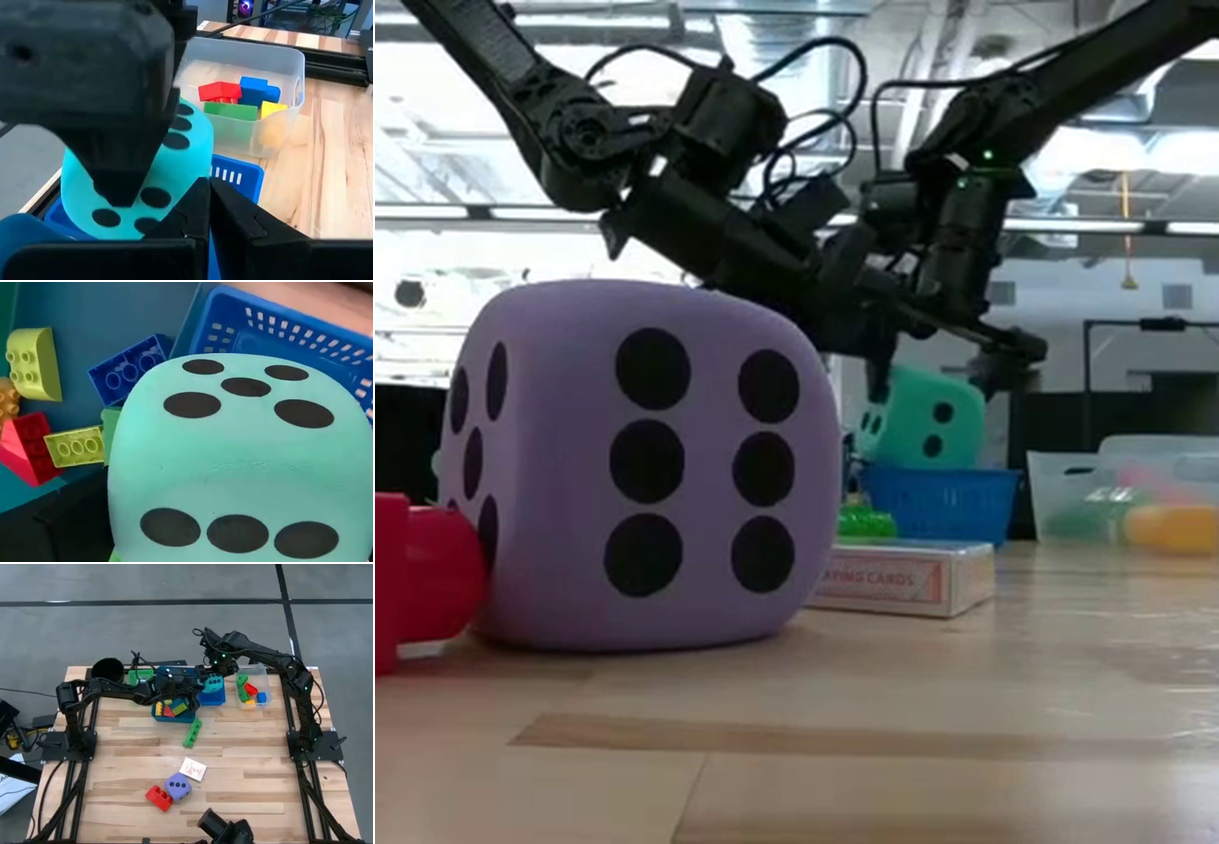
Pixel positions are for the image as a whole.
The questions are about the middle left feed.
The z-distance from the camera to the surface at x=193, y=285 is 190 millimetres.
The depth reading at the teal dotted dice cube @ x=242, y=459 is 67 millimetres.
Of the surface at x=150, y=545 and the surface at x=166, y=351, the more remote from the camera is the surface at x=166, y=351.
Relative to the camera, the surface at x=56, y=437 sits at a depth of 258 millimetres.
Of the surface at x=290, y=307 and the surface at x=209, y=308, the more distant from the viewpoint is the surface at x=290, y=307.
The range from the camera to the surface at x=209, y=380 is 94 millimetres.
